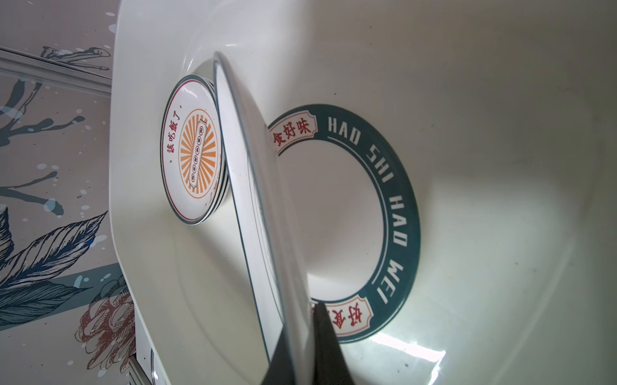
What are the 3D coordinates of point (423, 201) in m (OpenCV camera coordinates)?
(0.072, 0.007, 0.136)

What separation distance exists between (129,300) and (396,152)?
2.758 ft

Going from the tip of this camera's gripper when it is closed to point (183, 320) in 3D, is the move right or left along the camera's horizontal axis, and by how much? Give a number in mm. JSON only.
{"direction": "left", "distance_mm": 140}

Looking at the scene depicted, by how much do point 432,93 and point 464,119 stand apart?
0.023 meters

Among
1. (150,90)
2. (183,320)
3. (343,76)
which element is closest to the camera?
(343,76)

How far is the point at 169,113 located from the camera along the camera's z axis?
1.050ft

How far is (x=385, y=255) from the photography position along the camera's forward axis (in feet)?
0.483

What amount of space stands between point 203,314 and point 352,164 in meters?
0.239

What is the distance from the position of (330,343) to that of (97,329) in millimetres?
839

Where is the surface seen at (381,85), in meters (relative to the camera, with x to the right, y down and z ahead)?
(0.051, -0.066, 0.148)

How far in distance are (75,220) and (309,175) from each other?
2.321 ft

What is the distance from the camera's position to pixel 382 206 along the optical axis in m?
0.148

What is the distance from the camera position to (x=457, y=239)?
0.124 meters

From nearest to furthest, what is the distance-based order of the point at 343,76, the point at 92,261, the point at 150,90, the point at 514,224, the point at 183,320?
the point at 514,224, the point at 343,76, the point at 183,320, the point at 150,90, the point at 92,261

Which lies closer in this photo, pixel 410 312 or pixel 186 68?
pixel 410 312

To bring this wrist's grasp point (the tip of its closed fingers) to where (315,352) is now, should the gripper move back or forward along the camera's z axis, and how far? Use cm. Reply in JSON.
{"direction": "back", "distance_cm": 2.3}

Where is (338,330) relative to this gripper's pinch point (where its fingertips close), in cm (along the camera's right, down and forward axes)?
(2.5, 5.3, 7.5)

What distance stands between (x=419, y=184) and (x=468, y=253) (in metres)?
0.044

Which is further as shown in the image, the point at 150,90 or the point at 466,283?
the point at 150,90

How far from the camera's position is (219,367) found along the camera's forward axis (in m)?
0.211

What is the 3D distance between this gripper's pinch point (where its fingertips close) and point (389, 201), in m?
0.085

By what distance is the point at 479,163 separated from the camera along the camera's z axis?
11.9cm

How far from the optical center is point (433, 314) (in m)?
0.134

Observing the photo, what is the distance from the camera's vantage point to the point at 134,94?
0.304 meters

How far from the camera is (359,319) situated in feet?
0.521

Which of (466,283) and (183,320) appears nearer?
(466,283)

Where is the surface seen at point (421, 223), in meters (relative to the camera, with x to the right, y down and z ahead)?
(0.072, 0.021, 0.138)
